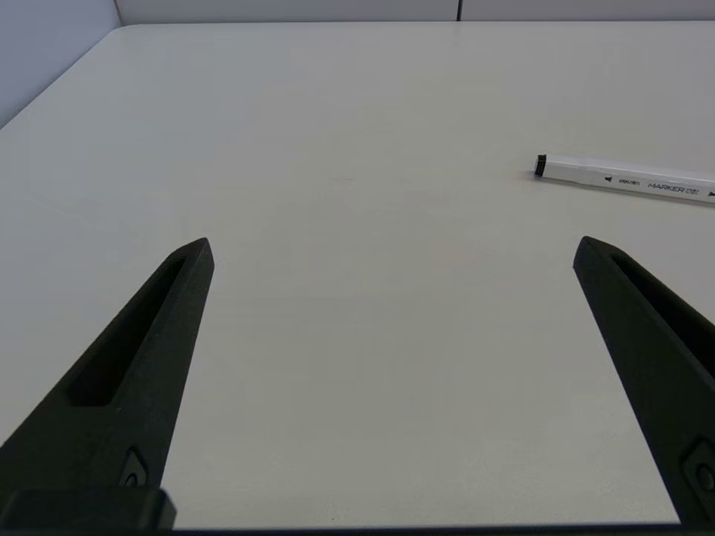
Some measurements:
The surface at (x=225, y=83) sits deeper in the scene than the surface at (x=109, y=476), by 38.6 centimetres.
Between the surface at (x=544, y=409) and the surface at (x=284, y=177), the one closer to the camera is the surface at (x=544, y=409).
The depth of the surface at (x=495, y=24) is 57.3 centimetres.
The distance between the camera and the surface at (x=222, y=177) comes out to 33.1 centimetres.
